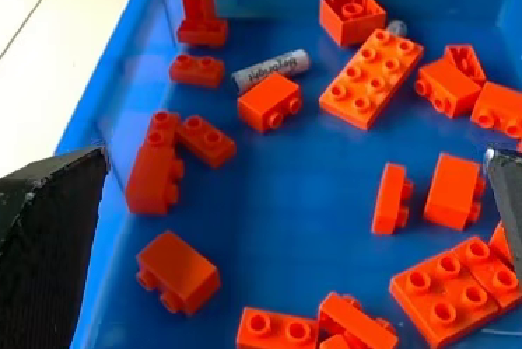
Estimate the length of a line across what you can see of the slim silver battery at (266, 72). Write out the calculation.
True span ≈ 4.6 cm
Edge pixels: (235, 83), (310, 57)
Span in the image = √((310 - 235)² + (83 - 57)²) = 79 px
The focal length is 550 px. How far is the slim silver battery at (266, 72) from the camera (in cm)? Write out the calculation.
Depth = focal length × true span / span in the image = 550 × 4.6 / 79 = 32.0 cm
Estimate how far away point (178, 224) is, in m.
0.250
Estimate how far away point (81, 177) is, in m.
0.088
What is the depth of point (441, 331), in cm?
20.1
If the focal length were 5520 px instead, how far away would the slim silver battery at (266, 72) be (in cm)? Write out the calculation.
Depth = focal length × true span / span in the image = 5520 × 4.6 / 79 = 321.4 cm
